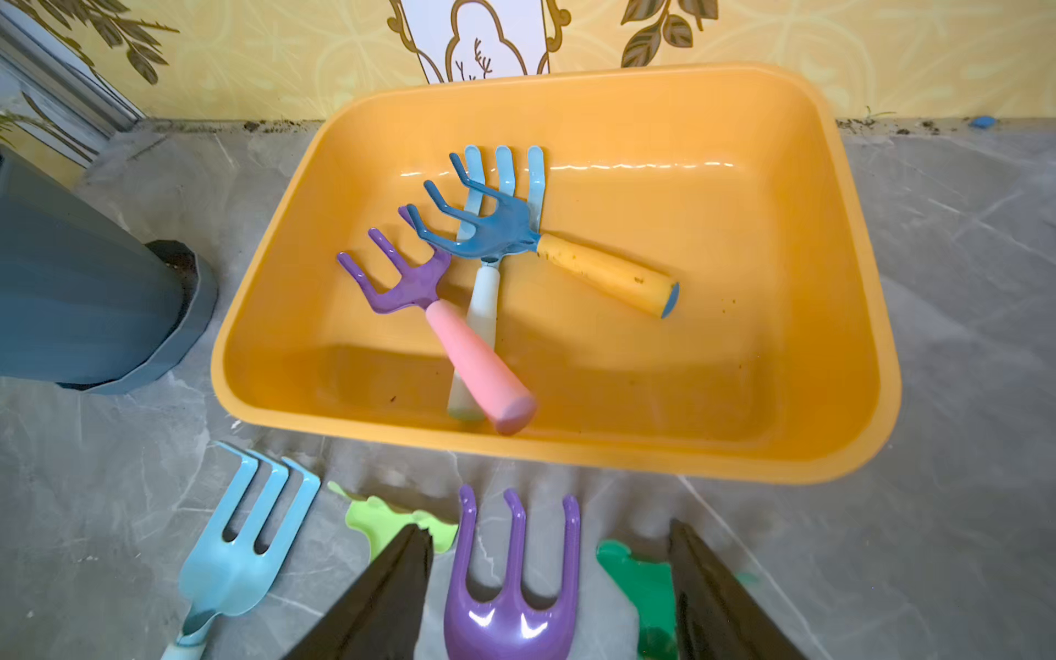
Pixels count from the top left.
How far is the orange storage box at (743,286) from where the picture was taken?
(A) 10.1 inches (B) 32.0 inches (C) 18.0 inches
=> (A)
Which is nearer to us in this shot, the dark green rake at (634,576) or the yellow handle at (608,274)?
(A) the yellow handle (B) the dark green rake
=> (B)
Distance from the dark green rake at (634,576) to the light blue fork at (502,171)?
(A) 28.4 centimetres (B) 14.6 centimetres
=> (A)
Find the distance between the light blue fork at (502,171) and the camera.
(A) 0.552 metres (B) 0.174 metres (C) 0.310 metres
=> (C)
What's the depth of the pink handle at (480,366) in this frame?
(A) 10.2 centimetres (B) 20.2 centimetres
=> (B)
